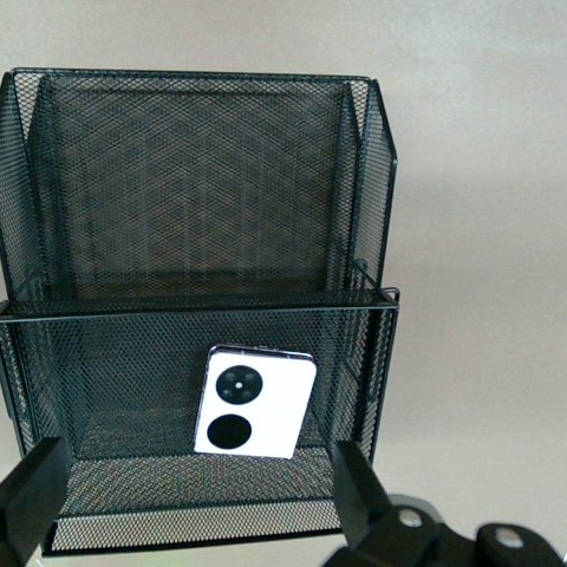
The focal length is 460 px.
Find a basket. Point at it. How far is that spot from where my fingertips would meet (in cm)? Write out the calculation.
Where the fingertips would meet: at (204, 451), depth ≈ 16.4 cm
Basket: at (104, 375), depth ≈ 45.1 cm
Ahead = object depth - fingertip depth = 45.1 - 16.4 = 28.7 cm
Right of the fingertips ≈ -11.8 cm
Down from the fingertips ≈ 2.9 cm
Distance = √(ahead² + right² + down²) = √(28.7² + (-11.8)² + 2.9²) = 31.2 cm
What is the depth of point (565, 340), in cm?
50.1
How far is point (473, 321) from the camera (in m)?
0.479
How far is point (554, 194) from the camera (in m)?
0.435
